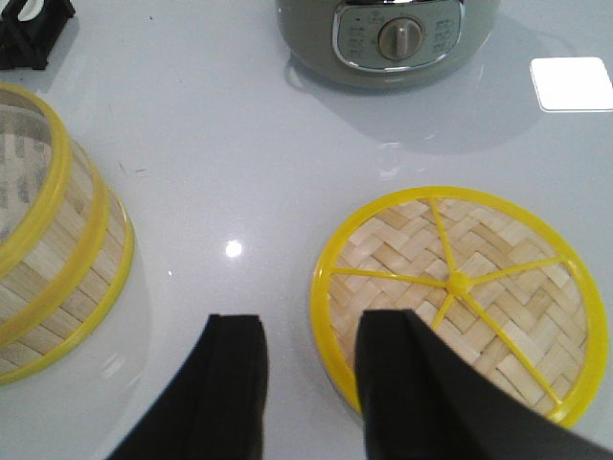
What depth would a depth sensor at the camera report for the spot at pixel (73,51) (cm)? Digits only.
62.3
The spot at pixel (578,206) is how far from the camera (cm)? Digits only.
43.4
How far from the camera would you say the spot at pixel (138,179) is (cm)? Digits only.
49.3
From the camera, how far is the spot at pixel (98,45) (cm)? Digits only.
62.6
Which is at less depth: the spot at pixel (44,126) or the spot at pixel (378,333)?
spot at pixel (378,333)
How distant is the spot at pixel (98,45) from the spot at pixel (592,202) (cm)? Digits only.
60.6
what depth is the spot at pixel (592,202) at
Report lengths in cm. Digits only.
43.5
